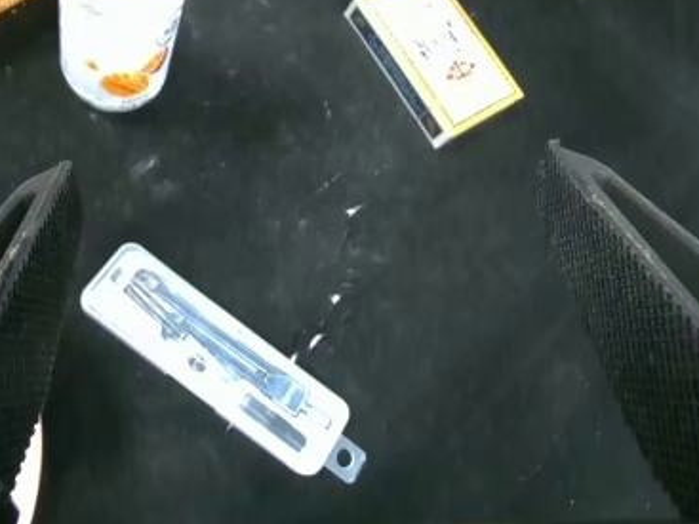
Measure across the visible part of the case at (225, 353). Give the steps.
Physical size ≈ 3.5 cm
Edges: (194, 395), (245, 328)
Apparent size = √((245 - 194)² + (395 - 328)²) = 84 px
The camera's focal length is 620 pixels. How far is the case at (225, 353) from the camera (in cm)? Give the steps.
Depth = focal length × physical size / apparent size = 620 × 3.5 / 84 = 25.8 cm
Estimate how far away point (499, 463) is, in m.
0.293
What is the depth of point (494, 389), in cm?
30.5
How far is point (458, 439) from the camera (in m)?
0.291
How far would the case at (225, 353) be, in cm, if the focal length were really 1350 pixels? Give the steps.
Depth = focal length × physical size / apparent size = 1350 × 3.5 / 84 = 56.2 cm
